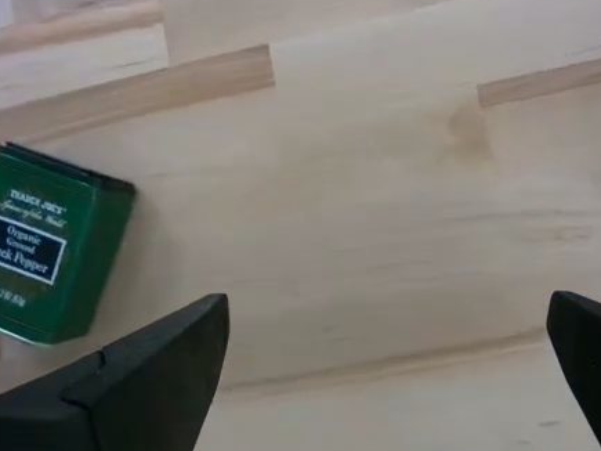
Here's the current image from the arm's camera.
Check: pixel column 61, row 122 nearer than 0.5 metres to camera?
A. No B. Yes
B.
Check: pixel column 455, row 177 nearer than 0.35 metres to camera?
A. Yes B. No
A.
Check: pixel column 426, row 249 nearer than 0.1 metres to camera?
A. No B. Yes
A.
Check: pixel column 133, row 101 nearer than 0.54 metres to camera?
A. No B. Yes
B.
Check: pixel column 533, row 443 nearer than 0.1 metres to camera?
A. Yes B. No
B.
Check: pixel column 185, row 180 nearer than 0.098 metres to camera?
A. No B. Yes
A.
